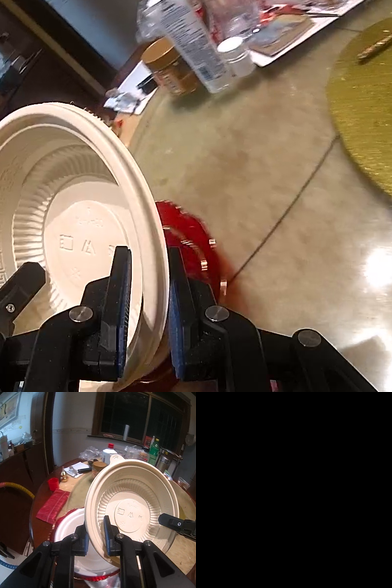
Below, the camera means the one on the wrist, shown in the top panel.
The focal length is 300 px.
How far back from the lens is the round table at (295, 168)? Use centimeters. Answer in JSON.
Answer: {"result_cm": 32.3}
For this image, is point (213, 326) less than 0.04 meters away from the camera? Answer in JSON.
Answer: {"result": false}
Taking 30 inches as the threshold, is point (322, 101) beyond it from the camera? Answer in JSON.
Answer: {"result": false}
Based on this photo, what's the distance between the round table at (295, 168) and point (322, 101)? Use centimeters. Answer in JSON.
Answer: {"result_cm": 10.2}
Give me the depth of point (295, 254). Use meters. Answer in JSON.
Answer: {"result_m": 0.277}
